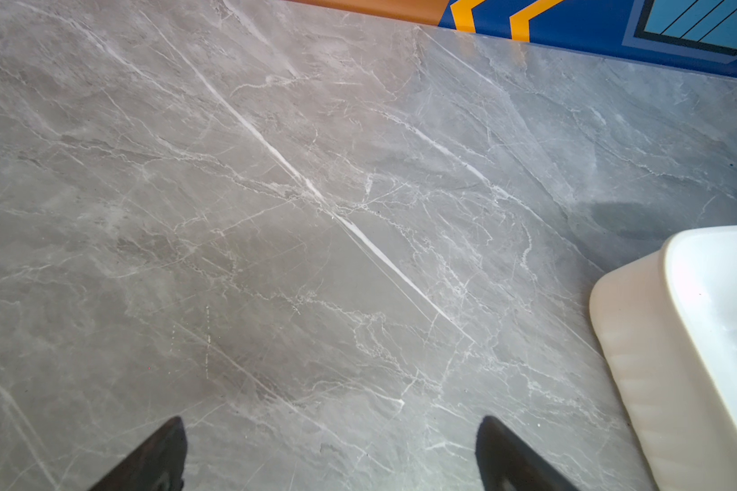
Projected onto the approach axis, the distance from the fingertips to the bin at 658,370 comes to 3.3 in.
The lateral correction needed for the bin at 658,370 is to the right.
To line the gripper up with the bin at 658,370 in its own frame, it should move 8.2 in right and 2.3 in down.
